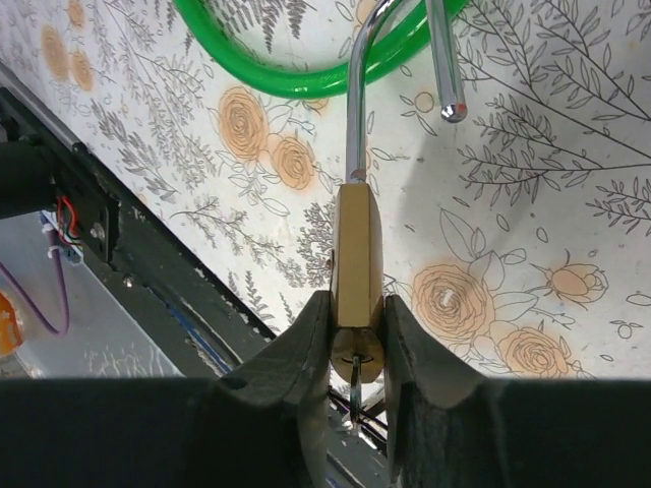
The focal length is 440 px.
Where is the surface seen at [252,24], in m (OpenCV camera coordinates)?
(-0.035, -0.108, 0.220)

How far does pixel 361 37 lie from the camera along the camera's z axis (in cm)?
15.9

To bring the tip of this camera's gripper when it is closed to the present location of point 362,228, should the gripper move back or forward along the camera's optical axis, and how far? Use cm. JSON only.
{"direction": "back", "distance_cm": 2.2}

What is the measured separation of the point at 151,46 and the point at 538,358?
0.909ft

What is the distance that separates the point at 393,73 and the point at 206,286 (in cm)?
21.0

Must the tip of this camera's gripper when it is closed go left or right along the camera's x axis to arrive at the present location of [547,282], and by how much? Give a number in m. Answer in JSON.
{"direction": "right", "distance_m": 0.075}

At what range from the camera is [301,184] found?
233mm

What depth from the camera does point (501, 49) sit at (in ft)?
0.490

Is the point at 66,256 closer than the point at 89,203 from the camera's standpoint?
No

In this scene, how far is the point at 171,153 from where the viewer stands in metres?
0.301

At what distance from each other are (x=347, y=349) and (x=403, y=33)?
0.385ft

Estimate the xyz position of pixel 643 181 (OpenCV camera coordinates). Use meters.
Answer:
(0.103, -0.020, 0.133)

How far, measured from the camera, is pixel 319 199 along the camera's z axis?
0.227m

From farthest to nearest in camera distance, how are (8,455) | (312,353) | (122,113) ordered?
(122,113) > (312,353) > (8,455)

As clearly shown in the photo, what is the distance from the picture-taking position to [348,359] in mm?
126

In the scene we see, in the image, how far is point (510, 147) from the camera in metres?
0.158

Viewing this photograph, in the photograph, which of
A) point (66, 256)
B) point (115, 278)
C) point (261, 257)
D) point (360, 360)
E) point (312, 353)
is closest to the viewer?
point (312, 353)

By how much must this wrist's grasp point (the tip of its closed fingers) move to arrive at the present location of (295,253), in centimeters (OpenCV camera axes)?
(-2.8, -1.4, 10.4)

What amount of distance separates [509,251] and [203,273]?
0.223 m

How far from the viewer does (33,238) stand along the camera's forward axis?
21.16 inches

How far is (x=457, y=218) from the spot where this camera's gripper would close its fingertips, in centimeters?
6.2

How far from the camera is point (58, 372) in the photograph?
66.6 cm

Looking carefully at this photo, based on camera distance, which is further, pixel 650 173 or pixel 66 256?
pixel 66 256

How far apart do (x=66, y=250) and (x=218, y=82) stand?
0.329m

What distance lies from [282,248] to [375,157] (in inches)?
3.46

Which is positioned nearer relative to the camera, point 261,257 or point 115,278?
point 261,257

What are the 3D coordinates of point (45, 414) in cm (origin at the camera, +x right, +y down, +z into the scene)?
(-2.1, 1.3, 3.4)
